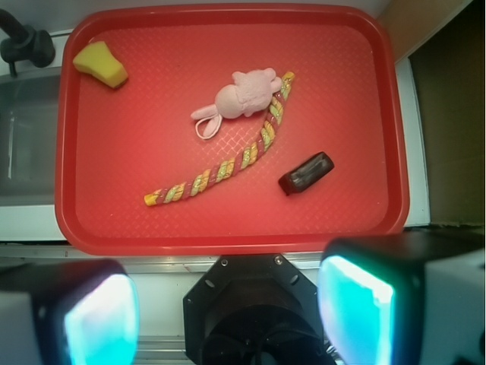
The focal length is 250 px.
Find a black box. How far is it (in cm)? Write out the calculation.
Location: (306, 172)
Endpoints: (283, 190), (330, 158)
Size in pixels = √((330 − 283)² + (190 − 158)²) = 57 px
Real size ≈ 6.1 cm
Distance = focal length × real size ÷ size in pixels = 250 × 6.1 ÷ 57 = 26.8 cm
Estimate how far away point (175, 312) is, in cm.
28.3
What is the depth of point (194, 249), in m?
0.277
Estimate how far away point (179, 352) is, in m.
0.278
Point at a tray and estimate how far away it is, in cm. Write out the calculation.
Location: (136, 151)
Endpoints: (57, 133), (401, 125)
Size in pixels = √((401 − 57)² + (133 − 125)²) = 344 px
Real size ≈ 40.5 cm
Distance = focal length × real size ÷ size in pixels = 250 × 40.5 ÷ 344 = 29.4 cm
